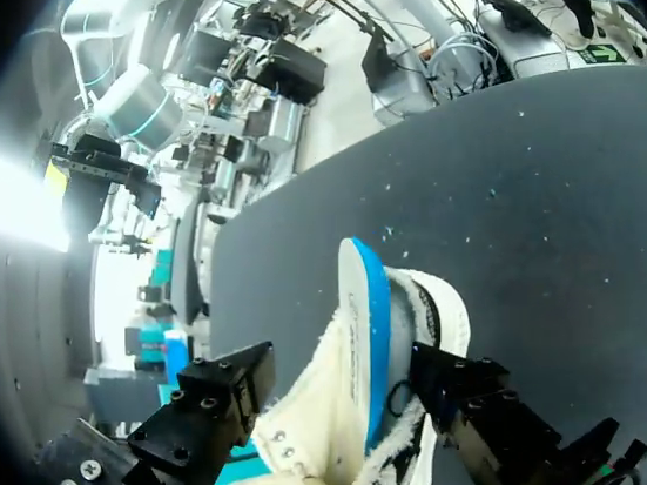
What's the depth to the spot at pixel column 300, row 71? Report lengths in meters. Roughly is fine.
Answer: 1.67 m.
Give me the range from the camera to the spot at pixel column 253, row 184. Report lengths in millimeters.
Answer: 2341 mm.
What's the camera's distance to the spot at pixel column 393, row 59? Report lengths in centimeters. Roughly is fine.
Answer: The camera is 79 cm from the spot at pixel column 393, row 59.
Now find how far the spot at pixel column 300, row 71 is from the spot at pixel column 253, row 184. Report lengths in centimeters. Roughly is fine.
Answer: Roughly 117 cm.
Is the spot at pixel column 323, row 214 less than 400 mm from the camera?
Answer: yes
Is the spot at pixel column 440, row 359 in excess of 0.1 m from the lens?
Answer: no
